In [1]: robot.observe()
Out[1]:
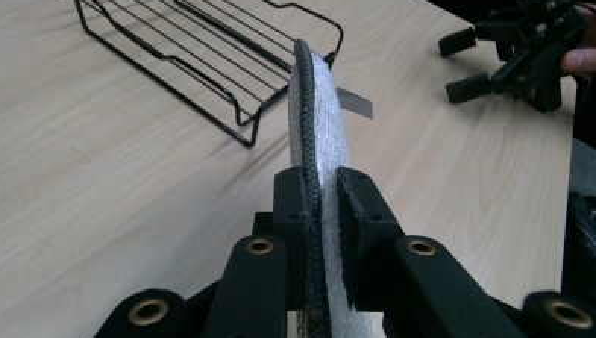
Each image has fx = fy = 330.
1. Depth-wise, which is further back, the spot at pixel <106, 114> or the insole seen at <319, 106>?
spot at pixel <106, 114>
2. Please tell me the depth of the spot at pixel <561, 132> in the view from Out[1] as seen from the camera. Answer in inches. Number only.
15.1
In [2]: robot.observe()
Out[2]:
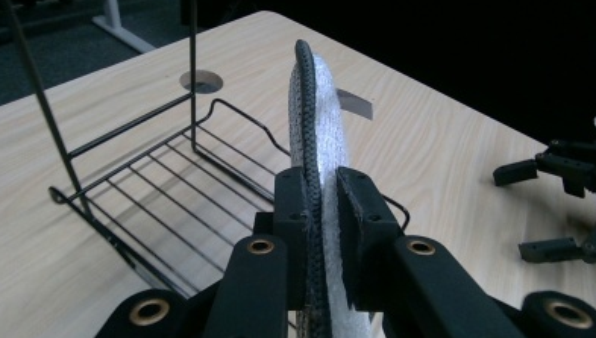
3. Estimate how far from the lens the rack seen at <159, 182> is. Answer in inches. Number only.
10.8
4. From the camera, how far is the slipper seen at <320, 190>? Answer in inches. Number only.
3.9
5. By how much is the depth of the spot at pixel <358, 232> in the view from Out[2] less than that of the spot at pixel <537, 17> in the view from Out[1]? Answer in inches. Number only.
9.9
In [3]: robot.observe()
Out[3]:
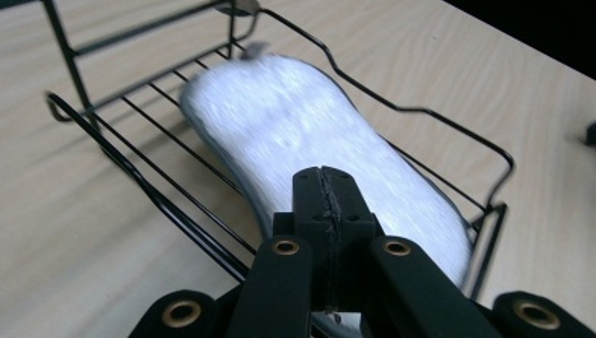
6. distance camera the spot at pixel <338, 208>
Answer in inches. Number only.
3.3
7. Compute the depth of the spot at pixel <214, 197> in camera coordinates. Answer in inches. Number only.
7.4
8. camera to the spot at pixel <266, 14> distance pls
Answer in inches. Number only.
12.5
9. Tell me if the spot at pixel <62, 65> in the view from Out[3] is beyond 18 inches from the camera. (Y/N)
N
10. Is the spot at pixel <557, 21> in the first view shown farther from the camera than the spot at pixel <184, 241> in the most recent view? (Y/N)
Y
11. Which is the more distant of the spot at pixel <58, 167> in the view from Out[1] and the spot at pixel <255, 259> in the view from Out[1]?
spot at pixel <58, 167> in the view from Out[1]
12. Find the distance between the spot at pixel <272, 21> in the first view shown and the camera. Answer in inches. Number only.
15.1
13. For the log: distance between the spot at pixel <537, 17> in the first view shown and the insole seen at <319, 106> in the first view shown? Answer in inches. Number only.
12.9
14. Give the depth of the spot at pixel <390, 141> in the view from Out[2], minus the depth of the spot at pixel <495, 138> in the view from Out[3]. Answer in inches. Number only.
4.0
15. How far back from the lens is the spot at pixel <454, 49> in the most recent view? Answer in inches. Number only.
14.6
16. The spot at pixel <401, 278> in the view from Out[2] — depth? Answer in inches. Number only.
2.6
